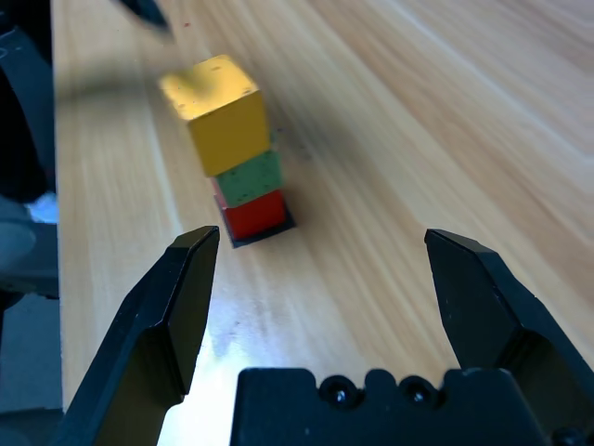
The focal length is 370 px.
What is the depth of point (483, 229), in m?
0.246
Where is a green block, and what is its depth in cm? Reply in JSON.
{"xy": [251, 180], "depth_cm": 22.3}
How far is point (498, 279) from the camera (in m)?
0.091
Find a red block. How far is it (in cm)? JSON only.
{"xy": [251, 218], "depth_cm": 25.3}
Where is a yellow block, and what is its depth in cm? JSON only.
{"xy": [213, 95], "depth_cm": 17.9}
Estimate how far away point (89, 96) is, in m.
0.383
